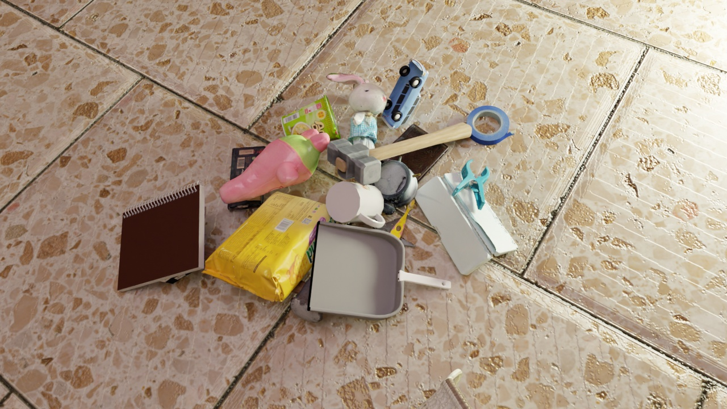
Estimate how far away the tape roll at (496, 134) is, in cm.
112.1
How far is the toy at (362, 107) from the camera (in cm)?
109.6
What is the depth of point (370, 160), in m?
1.00
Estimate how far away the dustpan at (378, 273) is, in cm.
93.3
